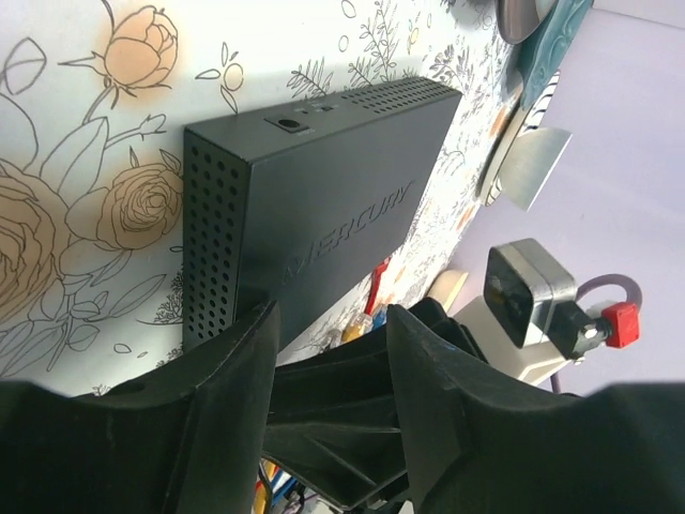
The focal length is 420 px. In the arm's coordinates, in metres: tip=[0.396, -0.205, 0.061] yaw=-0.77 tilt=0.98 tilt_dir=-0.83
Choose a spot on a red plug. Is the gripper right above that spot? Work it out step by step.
Red plug: at (622, 315)
Going straight down, the gripper lands at: (286, 285)
Gap right in the picture ≈ 0.084 m
Gap up in the picture ≈ -0.030 m
Picture right, in the arm's axes = (cos(yaw), sin(yaw)) = (cos(-0.77), sin(-0.77)) = (0.718, -0.696)
Picture up, in the arm's axes = (-sin(yaw), cos(yaw)) = (0.696, 0.718)
Move = gap right * picture right + gap up * picture up = 0.084 * (0.718, -0.696) + (-0.030) * (0.696, 0.718) = (0.039, -0.080) m
New position = tip + move = (0.396, -0.205) + (0.039, -0.080) = (0.435, -0.285) m
Distance to move = sqrt(0.039^2 + (-0.080)^2) = 0.089 m
Lined up (within 0.02 m)? 0.089 >= 0.02, so no
